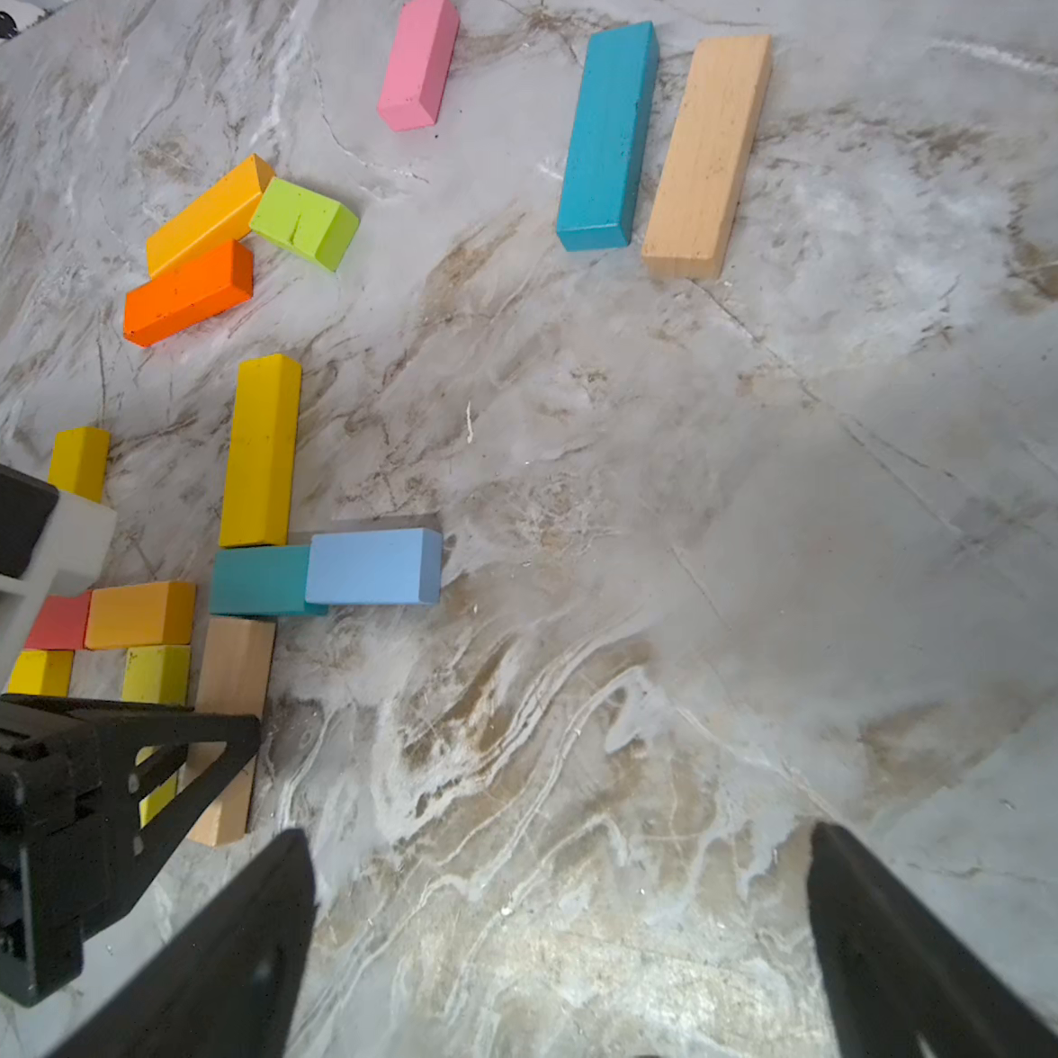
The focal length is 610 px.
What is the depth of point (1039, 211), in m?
0.198
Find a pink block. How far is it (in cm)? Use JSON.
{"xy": [424, 48], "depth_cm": 30.7}
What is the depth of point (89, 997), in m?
0.288
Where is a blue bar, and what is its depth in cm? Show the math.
Position in the image: (609, 130)
Endpoints: (572, 130), (644, 142)
Size in pixels = √((644 - 572)² + (142 - 130)²) = 73 px
True size ≈ 3.2 cm
Depth = focal length × true size / size in pixels = 610 × 3.2 / 73 = 26.7 cm
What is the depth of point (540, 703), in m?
0.230
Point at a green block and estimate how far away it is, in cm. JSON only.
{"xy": [303, 219], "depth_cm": 31.5}
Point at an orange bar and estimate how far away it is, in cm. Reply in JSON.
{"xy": [201, 287], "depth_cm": 33.9}
